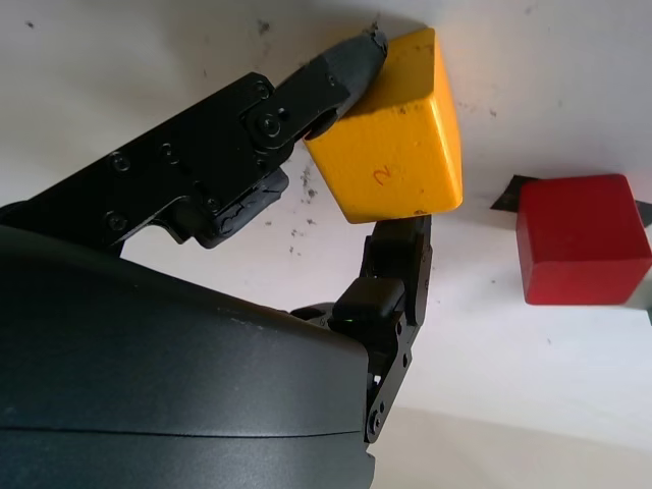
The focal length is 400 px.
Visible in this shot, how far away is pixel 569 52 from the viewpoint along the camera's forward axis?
150 mm

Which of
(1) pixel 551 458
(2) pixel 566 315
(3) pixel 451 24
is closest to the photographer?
(3) pixel 451 24

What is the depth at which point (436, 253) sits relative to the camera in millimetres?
272

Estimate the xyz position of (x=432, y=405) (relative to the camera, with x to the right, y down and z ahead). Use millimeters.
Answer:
(143, 235, 584)

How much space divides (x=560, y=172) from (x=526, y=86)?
57 millimetres

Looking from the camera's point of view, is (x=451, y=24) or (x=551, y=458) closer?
(x=451, y=24)

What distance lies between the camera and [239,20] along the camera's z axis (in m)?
0.159

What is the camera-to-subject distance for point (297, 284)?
1.104ft

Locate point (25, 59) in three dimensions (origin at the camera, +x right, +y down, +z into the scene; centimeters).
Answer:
(-14.7, -8.8, 18.9)

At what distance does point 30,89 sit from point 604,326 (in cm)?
42.0

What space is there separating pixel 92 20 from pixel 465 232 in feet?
0.719

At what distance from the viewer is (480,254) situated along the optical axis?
10.47 inches

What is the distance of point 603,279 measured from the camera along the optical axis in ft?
0.604

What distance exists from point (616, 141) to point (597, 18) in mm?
62

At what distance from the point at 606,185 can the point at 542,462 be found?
30.35 inches

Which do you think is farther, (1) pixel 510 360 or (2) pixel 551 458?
(2) pixel 551 458

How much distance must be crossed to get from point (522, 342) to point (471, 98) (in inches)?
10.74

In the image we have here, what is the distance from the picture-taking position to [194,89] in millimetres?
189

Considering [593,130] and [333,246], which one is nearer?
[593,130]

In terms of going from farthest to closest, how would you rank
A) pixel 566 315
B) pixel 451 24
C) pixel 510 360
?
pixel 510 360 → pixel 566 315 → pixel 451 24

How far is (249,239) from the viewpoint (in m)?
0.291

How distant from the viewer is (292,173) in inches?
8.87

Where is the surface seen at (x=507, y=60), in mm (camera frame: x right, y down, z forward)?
(68, -72, 156)
